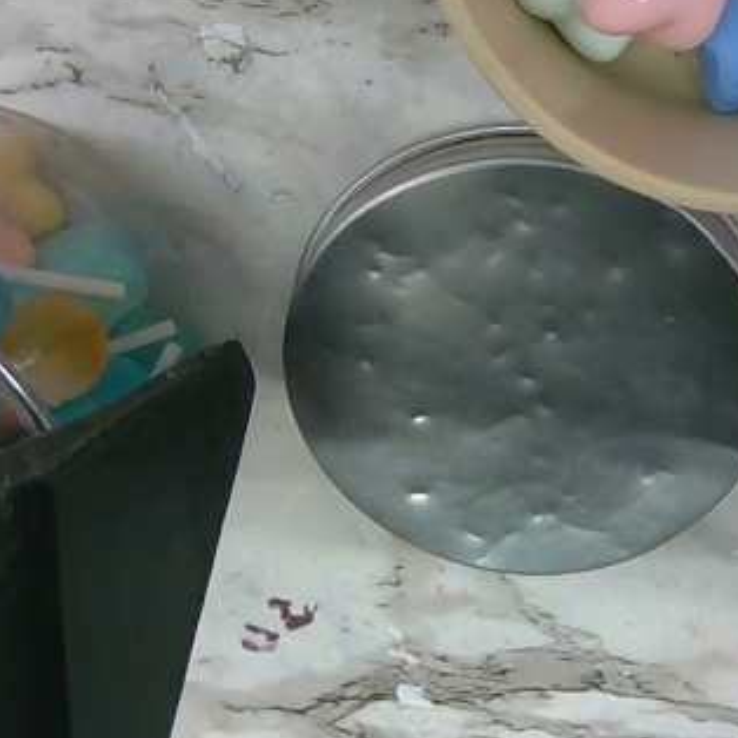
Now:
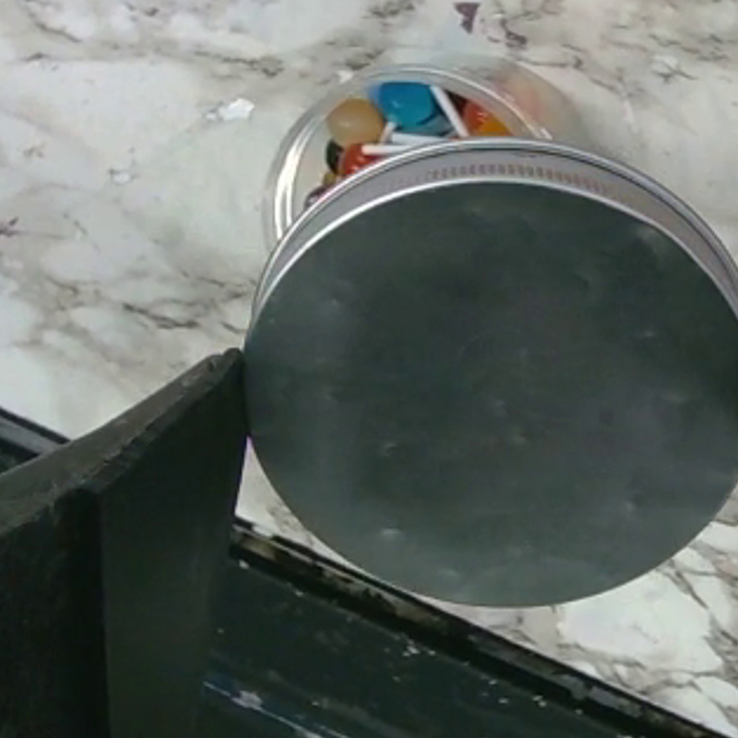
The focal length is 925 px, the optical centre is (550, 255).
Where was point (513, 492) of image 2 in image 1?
out of view
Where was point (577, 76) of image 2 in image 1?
[83, 97]
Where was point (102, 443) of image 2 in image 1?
on the gripper
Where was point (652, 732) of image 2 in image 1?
out of view
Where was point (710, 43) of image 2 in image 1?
out of view
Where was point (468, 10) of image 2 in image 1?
out of view
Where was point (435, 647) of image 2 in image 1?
out of view
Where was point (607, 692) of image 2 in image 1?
out of view
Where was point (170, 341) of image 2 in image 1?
out of view
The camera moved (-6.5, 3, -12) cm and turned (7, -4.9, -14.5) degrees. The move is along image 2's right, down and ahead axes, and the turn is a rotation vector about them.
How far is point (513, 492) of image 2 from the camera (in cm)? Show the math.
Same point in image 1: out of view, so can't triangulate
Depth ≈ 14.9 cm
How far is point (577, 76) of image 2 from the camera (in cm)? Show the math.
Same point in image 1: (83, 97)
Lens distortion: small
Corrected for the turn = (83, 97) rotated by (-7, 4.9, 14.5) degrees = (223, 118)
Parallax in x = 223 - 577 = -354 px
Pixels from centre = 223 - 550 = -327 px
Depth = (focal length * move right - pixels from centre * move ahead) / parallax = (925 * (-6.5) - (-327) * (-12)) / (-354) = (-6012.5 - 3924) / (-354) = -9936.5 / (-354) = 28.1 cm
